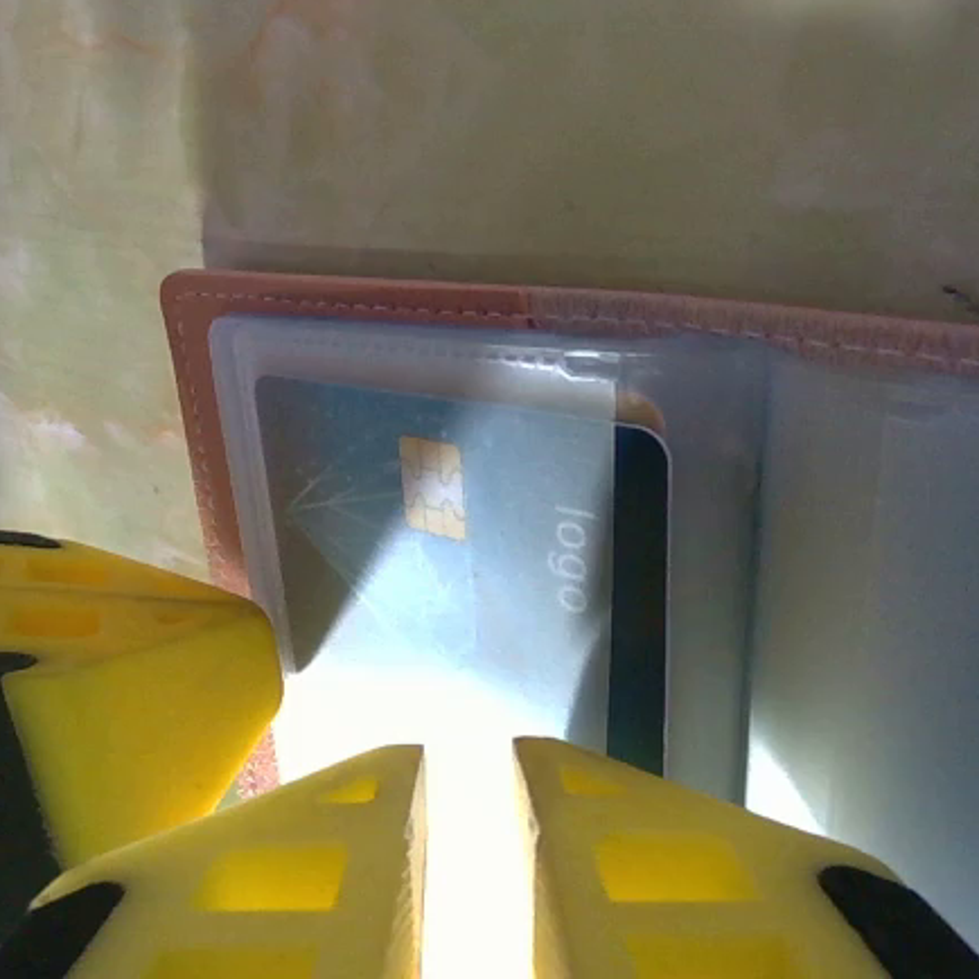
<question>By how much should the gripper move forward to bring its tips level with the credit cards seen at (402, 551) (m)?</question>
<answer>0.016</answer>
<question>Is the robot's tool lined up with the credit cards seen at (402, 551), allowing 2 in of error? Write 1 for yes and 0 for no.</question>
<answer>1</answer>
